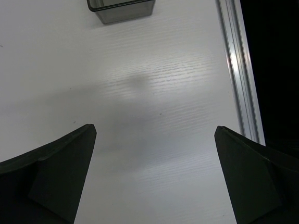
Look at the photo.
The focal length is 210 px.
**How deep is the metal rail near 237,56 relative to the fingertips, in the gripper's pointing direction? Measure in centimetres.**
approx. 16.9 centimetres

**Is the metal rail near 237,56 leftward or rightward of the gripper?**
right

